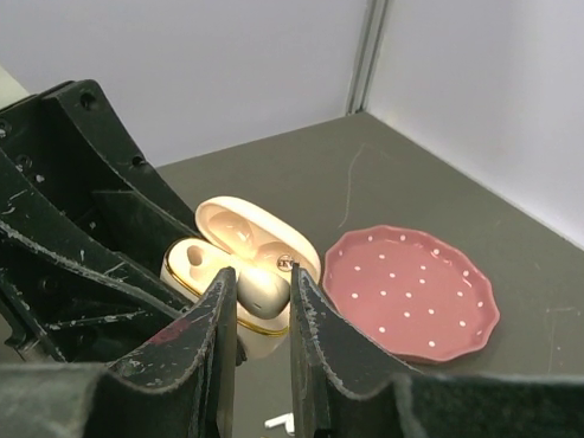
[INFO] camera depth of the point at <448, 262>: 57.8 cm
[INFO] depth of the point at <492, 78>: 71.9 cm
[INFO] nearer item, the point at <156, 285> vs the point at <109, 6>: The point at <156, 285>
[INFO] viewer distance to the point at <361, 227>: 62.8 cm
